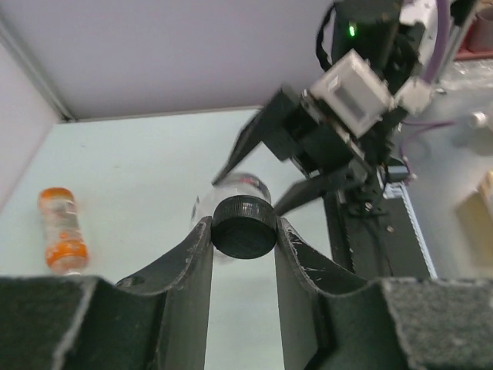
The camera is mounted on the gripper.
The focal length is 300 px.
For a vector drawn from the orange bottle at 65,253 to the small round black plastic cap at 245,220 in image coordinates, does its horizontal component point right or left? Right
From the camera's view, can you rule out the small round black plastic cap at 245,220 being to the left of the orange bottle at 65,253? Yes
